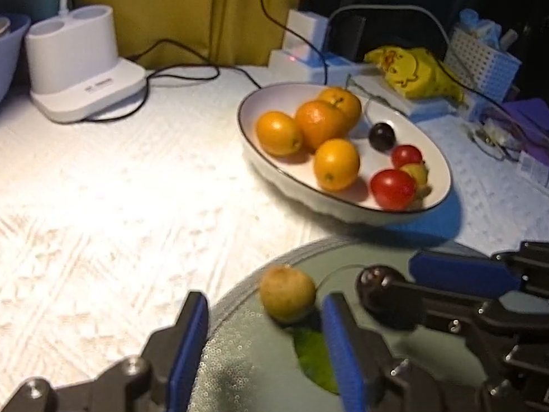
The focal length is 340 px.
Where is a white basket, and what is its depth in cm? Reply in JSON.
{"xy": [487, 69], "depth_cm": 39.7}
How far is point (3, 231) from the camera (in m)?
0.16
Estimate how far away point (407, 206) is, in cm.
22.6
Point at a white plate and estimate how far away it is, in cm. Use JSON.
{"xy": [354, 206], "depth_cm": 19.2}
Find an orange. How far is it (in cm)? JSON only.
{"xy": [335, 165], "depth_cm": 21.9}
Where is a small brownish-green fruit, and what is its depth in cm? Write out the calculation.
Location: (286, 289)
Edge pixels: (260, 283), (313, 307)
Size in pixels = √((313 − 260)² + (307 − 283)²) = 58 px
True size ≈ 2.7 cm
Distance = focal length × true size ÷ size in pixels = 340 × 2.7 ÷ 58 = 15.8 cm
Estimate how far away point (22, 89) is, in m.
0.28
